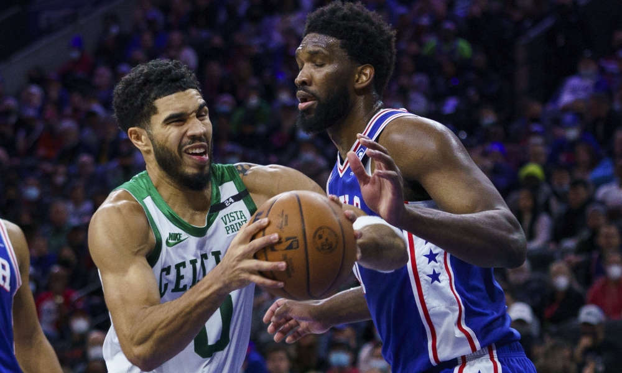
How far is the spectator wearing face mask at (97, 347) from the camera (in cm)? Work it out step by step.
Edges: (96, 330), (93, 360)
Actual span ≈ 29.4 cm
Apparent span = √((96 − 93)² + (360 − 330)²) = 30 px
Focal length ≈ 1590 px
Distance from the camera = focal length × actual span ÷ apparent span = 1590 × 29.4 ÷ 30 = 1558.2 cm
